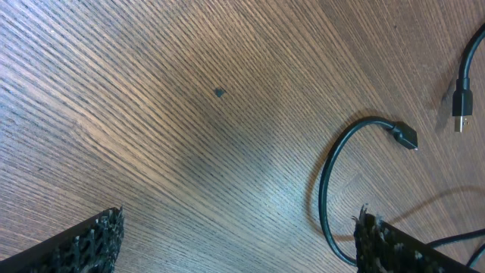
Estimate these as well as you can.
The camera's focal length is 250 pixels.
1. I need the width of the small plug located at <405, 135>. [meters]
That'd be about 0.015 meters.
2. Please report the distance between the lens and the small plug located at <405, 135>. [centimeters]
Looks like 18.5 centimeters.
